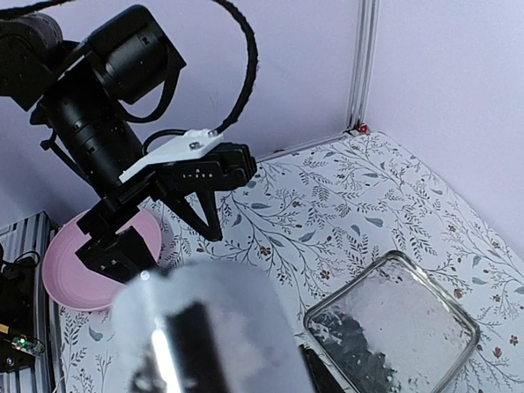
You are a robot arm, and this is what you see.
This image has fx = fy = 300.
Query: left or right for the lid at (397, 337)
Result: Right.
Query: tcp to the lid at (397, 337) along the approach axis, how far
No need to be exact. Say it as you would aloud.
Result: Fifteen centimetres.
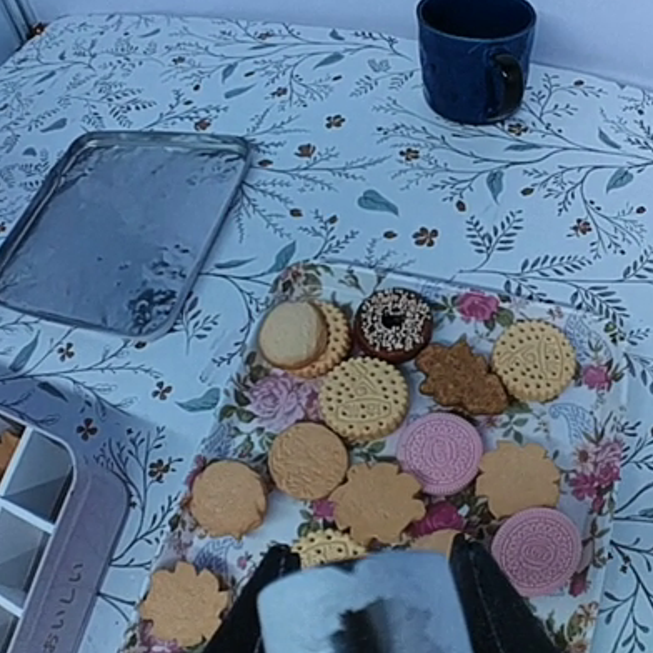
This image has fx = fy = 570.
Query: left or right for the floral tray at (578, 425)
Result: Right.
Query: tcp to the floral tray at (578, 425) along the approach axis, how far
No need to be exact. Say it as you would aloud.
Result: Sixteen centimetres.
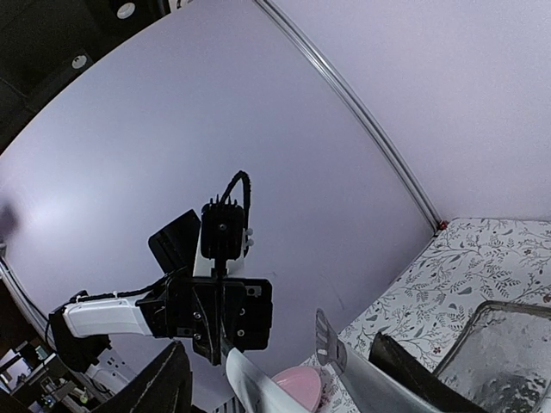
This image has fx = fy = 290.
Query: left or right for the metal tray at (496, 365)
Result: Right.
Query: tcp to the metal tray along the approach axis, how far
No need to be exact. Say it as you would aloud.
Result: Ten centimetres.
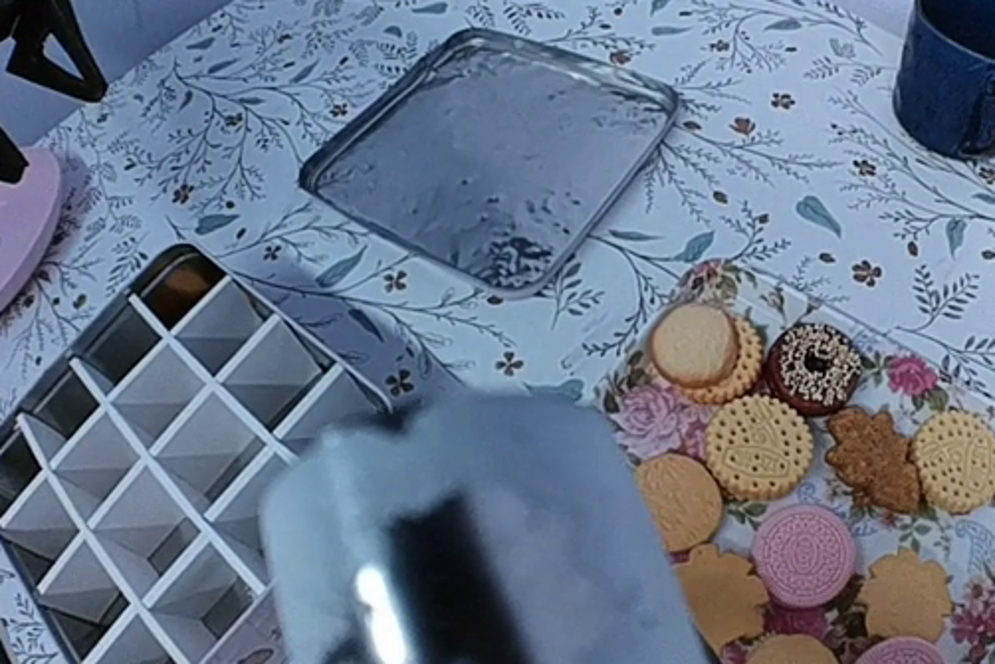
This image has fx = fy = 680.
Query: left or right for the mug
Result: Right.
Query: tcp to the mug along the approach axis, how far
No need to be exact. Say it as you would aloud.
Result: Twenty-seven centimetres.
